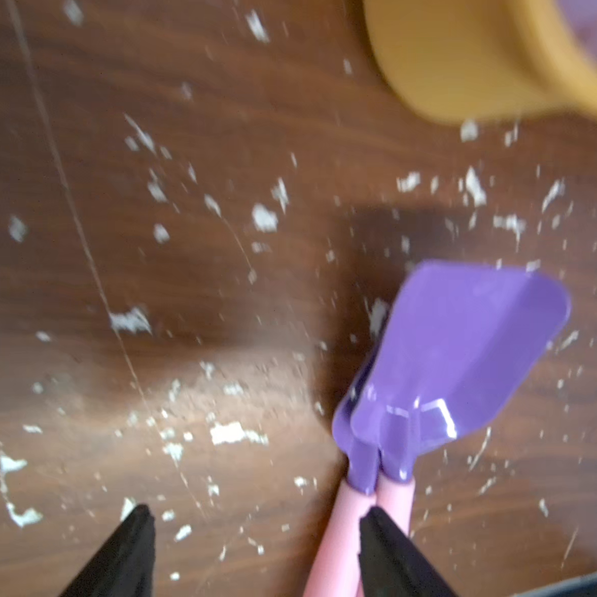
If the photo were rotated 90 degrees counterclockwise, would the pink handle at column 332, row 578 appear below or above the purple shovel at column 475, row 319?
Answer:
below
Suppose the robot spins its wrist half a turn around the camera's viewing axis. Would the purple shovel at column 475, row 319 then appear left or right of the pink handle at column 332, row 578?
Answer:
left
To crop the purple shovel at column 475, row 319 out of the photo while keeping the pink handle at column 332, row 578, which edge should you trim from: bottom or top?
Answer:
top
